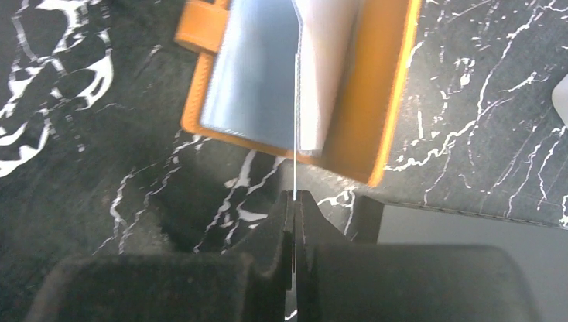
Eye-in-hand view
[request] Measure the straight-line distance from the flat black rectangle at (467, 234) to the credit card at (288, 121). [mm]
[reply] roughly 126mm
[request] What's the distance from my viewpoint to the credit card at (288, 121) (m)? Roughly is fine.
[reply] roughly 0.18m
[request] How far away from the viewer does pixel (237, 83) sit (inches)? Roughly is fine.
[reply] roughly 7in
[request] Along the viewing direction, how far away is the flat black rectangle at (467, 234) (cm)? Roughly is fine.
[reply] roughly 20cm
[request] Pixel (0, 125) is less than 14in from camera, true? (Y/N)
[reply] Y
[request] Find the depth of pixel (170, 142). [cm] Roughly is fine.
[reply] roughly 18cm
